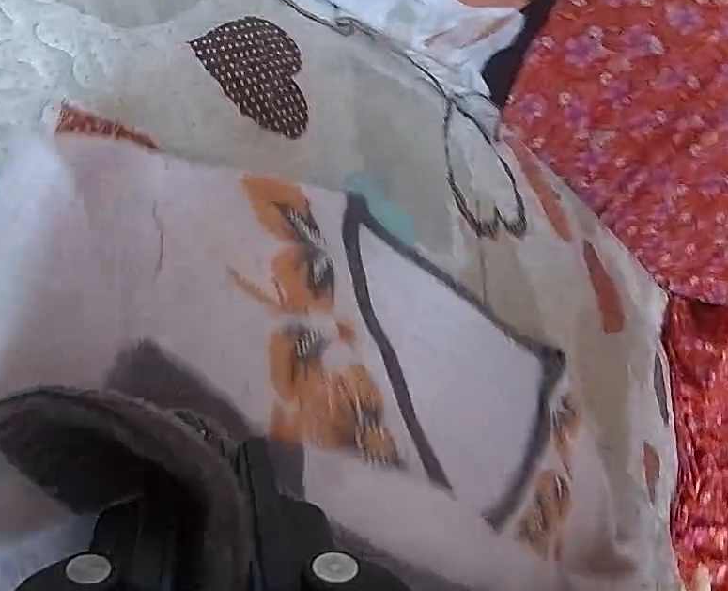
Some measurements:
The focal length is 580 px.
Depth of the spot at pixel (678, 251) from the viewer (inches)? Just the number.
27
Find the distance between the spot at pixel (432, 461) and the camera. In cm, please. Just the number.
25
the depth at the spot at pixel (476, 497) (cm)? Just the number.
26
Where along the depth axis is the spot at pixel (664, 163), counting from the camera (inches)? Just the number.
22
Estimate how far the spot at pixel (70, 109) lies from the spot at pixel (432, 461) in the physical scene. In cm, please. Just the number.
21
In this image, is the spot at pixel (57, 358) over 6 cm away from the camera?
yes
